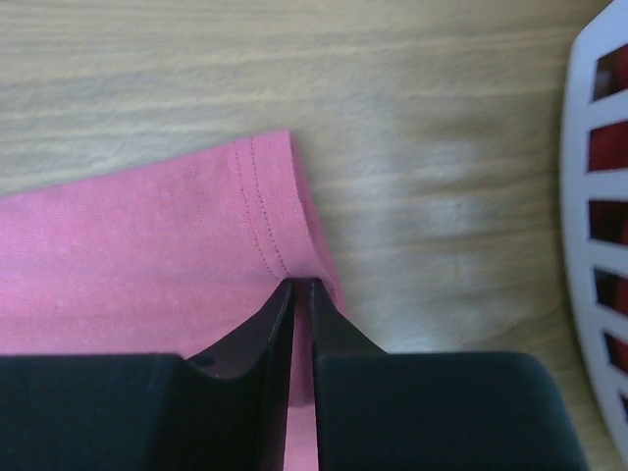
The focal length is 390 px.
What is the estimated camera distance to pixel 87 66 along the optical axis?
14.8 centimetres

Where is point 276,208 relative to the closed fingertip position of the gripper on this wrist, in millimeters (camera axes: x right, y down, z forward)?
(-9, -30, -6)

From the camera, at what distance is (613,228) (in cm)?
11.6

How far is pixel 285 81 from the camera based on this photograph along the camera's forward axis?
5.84 inches

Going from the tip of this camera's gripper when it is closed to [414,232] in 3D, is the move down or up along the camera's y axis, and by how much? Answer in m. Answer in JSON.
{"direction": "up", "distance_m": 0.022}

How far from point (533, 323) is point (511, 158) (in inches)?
2.69

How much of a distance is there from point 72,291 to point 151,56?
0.320 feet

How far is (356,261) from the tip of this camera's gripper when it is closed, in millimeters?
25

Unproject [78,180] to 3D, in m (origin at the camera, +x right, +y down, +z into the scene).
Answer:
(-0.094, -0.023, 0.152)

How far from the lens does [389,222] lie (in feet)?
0.51

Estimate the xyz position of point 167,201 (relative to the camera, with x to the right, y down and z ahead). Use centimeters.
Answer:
(-5.7, -1.4, 14.6)

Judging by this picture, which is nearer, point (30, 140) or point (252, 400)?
point (252, 400)

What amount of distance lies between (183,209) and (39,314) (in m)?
0.07

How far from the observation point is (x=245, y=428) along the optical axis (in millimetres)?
59

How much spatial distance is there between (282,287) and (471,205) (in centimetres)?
8.1

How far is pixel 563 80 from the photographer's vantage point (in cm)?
14.8

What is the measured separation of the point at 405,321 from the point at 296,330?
0.05m

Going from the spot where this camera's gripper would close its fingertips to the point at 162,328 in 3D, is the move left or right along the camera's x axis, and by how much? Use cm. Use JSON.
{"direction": "left", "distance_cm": 5.6}

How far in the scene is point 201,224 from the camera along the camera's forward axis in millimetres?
146

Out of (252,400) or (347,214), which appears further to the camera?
(347,214)

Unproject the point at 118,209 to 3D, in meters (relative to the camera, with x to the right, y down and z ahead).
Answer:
(-0.076, -0.011, 0.147)

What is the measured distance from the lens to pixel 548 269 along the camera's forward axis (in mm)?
156

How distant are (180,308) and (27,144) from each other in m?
0.09

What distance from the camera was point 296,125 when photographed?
150mm
